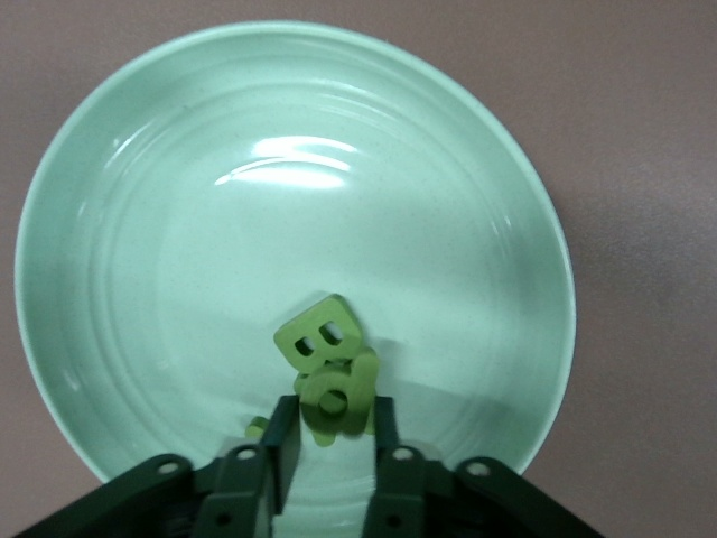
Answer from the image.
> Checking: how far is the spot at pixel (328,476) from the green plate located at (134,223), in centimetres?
13.1
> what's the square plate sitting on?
plate's round, on a brownish surface
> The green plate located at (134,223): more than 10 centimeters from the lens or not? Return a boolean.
true
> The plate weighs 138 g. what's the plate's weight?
The plate weighs 138 g.
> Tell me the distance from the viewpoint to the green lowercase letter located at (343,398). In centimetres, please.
14.7
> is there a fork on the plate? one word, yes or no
No
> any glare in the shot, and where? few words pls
yes, bright reflections on the plate
